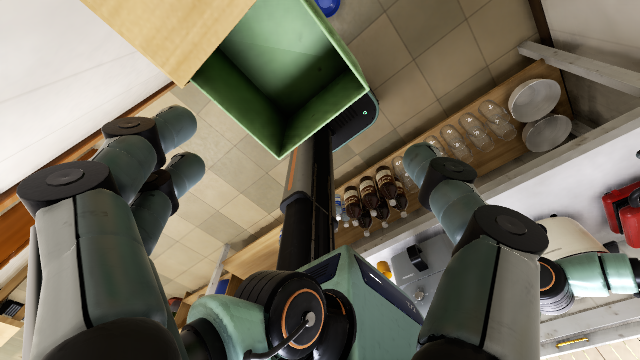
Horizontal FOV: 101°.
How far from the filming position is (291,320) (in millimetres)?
292

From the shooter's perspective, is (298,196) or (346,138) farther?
(346,138)

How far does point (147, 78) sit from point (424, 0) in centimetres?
131.8

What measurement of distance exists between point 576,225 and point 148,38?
1.329 m

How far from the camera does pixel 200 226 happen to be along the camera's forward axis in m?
2.340

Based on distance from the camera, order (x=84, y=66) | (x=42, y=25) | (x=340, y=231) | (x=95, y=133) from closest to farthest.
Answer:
(x=42, y=25) → (x=84, y=66) → (x=95, y=133) → (x=340, y=231)

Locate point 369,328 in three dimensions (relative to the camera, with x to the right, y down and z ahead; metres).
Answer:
(0.071, 0.213, 0.377)

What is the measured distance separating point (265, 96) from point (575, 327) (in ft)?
4.685

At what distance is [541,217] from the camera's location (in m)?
1.017

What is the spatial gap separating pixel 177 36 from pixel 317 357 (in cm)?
35.8

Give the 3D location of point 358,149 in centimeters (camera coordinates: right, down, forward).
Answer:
(27.1, -21.4, 185.4)

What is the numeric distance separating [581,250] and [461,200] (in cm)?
115.2

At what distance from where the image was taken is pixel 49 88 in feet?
1.354

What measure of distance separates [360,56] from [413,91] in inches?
15.48

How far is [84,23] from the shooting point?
358 mm

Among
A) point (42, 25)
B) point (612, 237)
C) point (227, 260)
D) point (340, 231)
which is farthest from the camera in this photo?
point (227, 260)

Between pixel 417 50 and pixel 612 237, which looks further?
pixel 417 50

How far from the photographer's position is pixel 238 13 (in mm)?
194

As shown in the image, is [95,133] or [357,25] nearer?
[95,133]

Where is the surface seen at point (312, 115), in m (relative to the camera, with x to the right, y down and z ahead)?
(-0.008, -0.072, 0.294)

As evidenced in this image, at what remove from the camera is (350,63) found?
0.223m

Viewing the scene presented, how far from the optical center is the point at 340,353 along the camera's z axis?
331 millimetres

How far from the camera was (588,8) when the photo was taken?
1.040 meters
